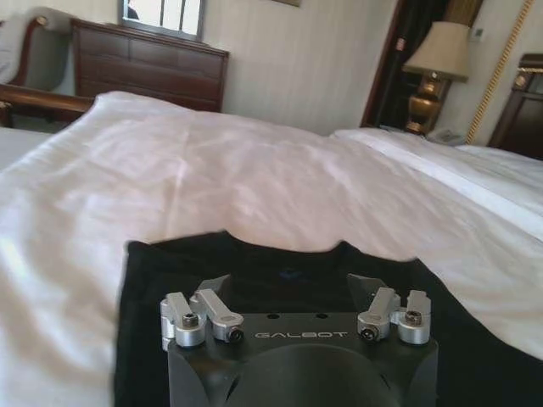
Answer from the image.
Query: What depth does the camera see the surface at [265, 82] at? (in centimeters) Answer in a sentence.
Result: The surface at [265, 82] has a depth from the camera of 331.9 centimeters.
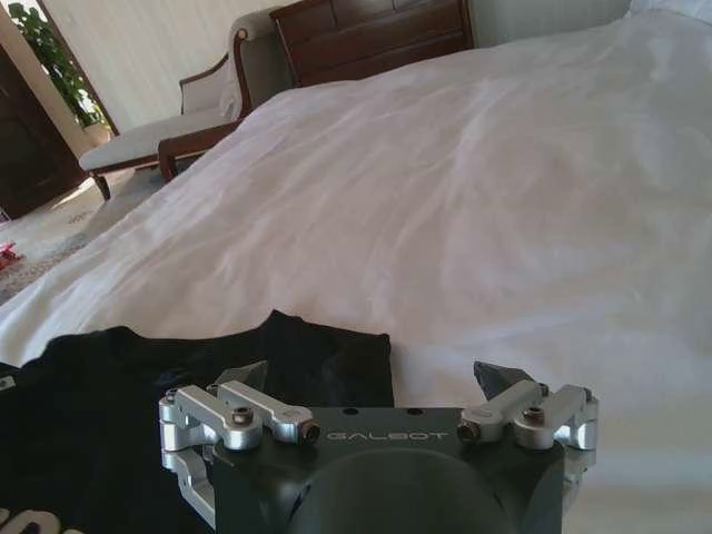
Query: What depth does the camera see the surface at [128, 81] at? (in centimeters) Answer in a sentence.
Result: The surface at [128, 81] has a depth from the camera of 375.0 centimeters.
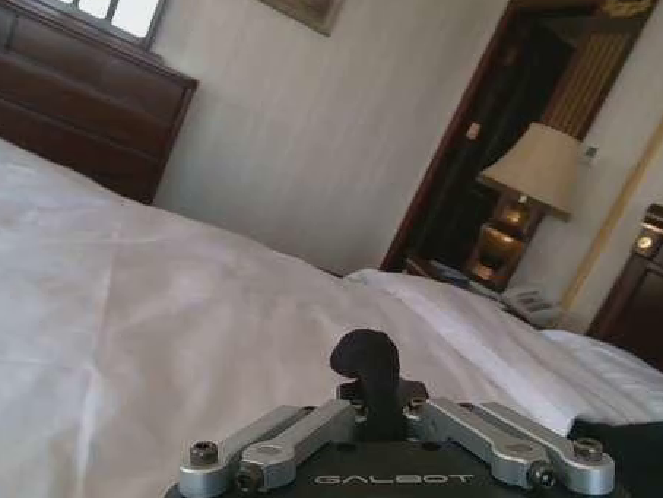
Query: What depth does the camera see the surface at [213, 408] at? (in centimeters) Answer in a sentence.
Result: The surface at [213, 408] has a depth from the camera of 63.8 centimeters.
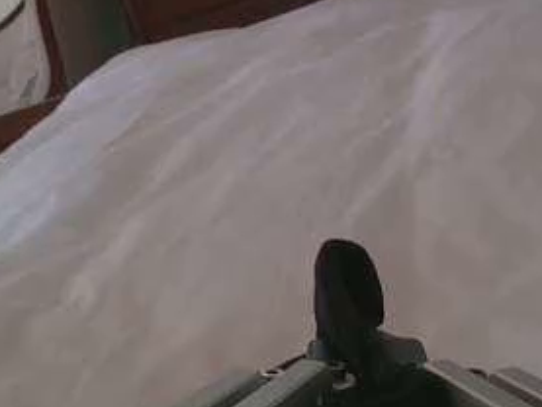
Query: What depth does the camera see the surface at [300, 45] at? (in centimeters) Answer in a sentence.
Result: The surface at [300, 45] has a depth from the camera of 107.5 centimeters.
